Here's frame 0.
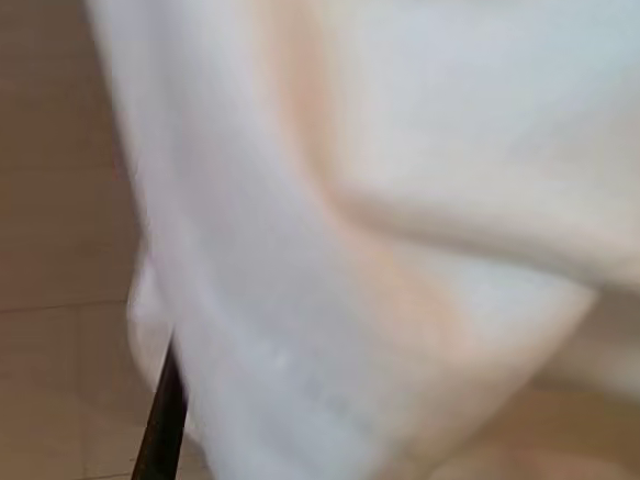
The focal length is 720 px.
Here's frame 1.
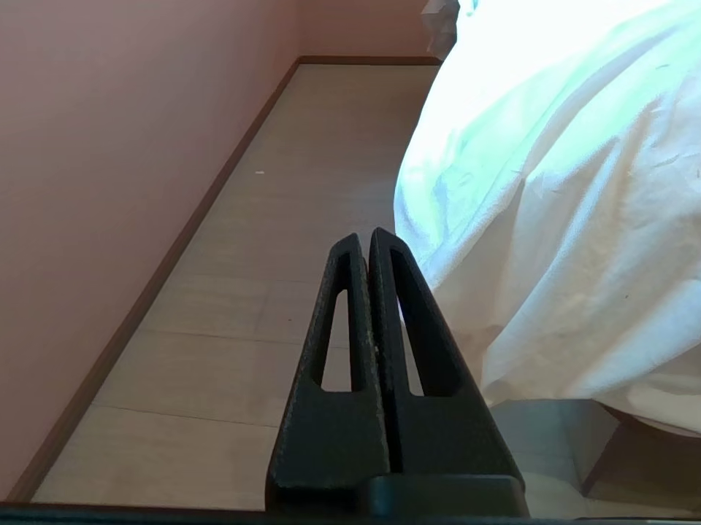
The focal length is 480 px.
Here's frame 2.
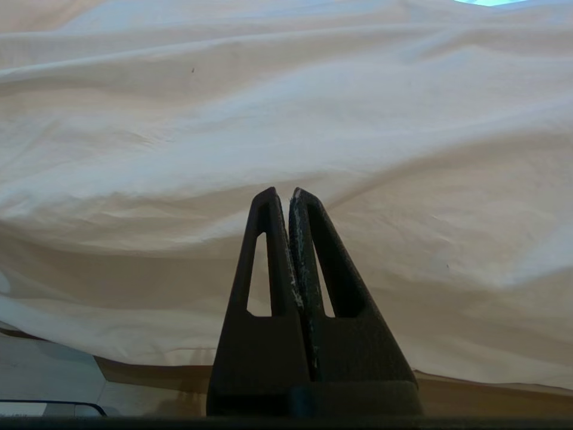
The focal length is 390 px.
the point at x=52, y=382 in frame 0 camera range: 74.4 cm.
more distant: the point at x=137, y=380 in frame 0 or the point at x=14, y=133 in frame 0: The point at x=14, y=133 in frame 0.
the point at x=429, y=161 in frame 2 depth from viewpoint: 24.4 cm.
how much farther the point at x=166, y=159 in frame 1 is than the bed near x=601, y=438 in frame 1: 47.0 cm.
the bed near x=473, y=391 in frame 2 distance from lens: 40.0 cm.
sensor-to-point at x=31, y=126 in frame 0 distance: 92.8 cm.
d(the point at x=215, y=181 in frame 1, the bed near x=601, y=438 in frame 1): 120.3 cm.
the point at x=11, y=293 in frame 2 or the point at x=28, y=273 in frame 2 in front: The point at x=28, y=273 in frame 2.
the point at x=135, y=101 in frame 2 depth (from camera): 26.5 cm.
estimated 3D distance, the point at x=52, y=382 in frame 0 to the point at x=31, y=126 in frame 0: 37.6 cm.
